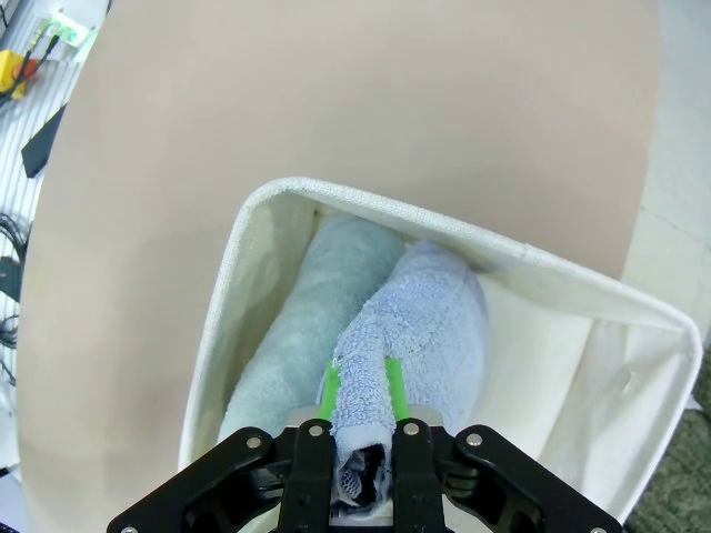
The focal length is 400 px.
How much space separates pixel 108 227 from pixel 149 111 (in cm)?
12.1

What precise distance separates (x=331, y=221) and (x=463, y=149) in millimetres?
125

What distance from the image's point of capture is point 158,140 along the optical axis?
1.098 ft

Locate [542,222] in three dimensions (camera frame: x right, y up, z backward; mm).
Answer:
(156, 45, -311)

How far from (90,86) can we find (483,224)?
0.430m

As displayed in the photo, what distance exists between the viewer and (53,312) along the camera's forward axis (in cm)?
35.8

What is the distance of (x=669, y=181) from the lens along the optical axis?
108.5cm

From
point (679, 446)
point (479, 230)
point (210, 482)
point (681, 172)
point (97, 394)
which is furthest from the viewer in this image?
point (681, 172)

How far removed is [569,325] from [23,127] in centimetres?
85.0

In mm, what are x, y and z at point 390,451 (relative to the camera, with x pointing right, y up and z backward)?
(9, -46, -99)

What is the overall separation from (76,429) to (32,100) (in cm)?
56.2

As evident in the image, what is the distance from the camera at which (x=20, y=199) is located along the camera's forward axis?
510 mm

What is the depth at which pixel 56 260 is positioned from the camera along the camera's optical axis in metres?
0.353

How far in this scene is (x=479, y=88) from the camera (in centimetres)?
30.8

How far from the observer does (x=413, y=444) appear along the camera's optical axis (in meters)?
0.095

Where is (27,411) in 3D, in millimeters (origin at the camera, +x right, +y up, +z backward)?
(-426, -175, -373)

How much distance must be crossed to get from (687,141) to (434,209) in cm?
146.5

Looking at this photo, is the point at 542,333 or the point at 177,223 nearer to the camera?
the point at 542,333

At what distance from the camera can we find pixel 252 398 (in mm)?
199

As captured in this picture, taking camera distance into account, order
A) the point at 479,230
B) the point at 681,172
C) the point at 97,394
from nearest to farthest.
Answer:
1. the point at 479,230
2. the point at 97,394
3. the point at 681,172

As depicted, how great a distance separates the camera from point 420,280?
0.190 meters

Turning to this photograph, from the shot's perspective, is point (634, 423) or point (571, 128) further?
point (571, 128)

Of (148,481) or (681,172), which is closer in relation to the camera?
(148,481)
